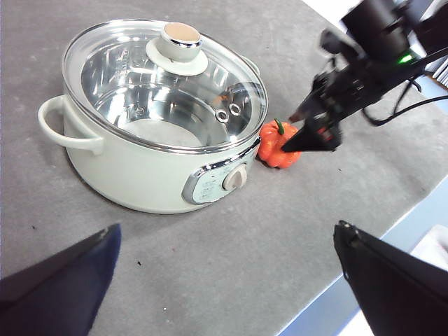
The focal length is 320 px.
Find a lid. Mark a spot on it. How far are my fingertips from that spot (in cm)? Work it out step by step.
Where the fingertips would meet: at (228, 232), depth ≈ 13.3 cm
Lid: at (164, 104), depth ≈ 49.4 cm
Forward = object depth − fingertip depth = 49.4 − 13.3 = 36.1 cm
Right of the fingertips ≈ -10.1 cm
Down from the fingertips ≈ -12.6 cm
Distance = √(forward² + right² + down²) = √(36.1² + (-10.1)² + (-12.6)²) = 39.5 cm
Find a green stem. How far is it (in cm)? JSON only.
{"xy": [278, 124], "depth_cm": 50.3}
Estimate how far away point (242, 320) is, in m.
0.36
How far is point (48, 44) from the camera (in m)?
0.57
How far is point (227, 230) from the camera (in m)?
0.43
